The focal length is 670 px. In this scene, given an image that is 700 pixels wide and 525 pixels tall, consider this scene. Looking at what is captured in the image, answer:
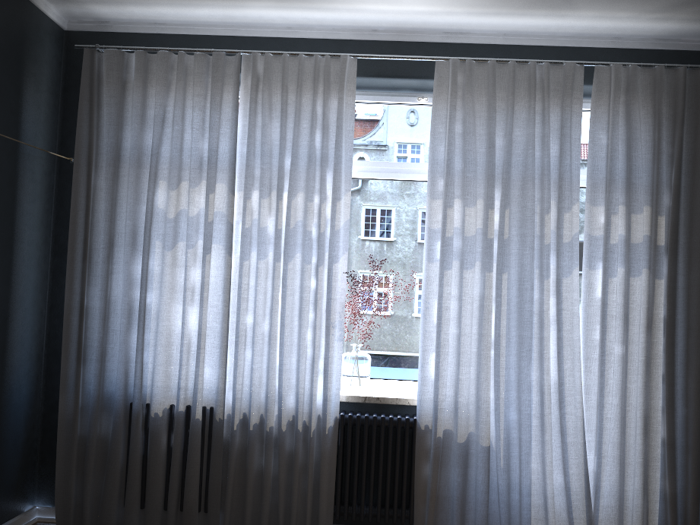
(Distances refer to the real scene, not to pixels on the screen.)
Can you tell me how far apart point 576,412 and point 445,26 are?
2.31 meters

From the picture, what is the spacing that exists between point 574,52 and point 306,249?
6.44 ft

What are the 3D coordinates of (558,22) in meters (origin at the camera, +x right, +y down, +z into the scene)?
(1.17, -1.35, 3.81)

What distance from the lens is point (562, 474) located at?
3635 millimetres

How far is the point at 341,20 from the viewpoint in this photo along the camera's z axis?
3939 mm

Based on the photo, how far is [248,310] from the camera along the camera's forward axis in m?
3.82

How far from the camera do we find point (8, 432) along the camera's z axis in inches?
146

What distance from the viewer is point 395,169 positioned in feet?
13.8

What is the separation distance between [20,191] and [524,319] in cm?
286

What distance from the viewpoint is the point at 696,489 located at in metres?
3.57

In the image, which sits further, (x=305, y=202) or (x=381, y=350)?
(x=381, y=350)

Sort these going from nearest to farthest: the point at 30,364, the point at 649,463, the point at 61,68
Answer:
1. the point at 649,463
2. the point at 30,364
3. the point at 61,68

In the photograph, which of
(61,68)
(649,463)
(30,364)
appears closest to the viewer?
(649,463)

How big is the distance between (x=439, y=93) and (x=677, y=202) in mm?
1445

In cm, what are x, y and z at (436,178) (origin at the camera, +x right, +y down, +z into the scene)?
(49, -47, 381)

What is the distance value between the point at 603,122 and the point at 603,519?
2202 millimetres

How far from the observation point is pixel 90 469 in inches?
150

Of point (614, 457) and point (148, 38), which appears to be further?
point (148, 38)

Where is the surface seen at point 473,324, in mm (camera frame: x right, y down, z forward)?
(688, 349, 3745)

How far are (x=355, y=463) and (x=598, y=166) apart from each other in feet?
7.06

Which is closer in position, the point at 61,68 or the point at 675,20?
the point at 675,20

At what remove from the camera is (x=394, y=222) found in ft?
13.8

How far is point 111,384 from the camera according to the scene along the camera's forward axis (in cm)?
387
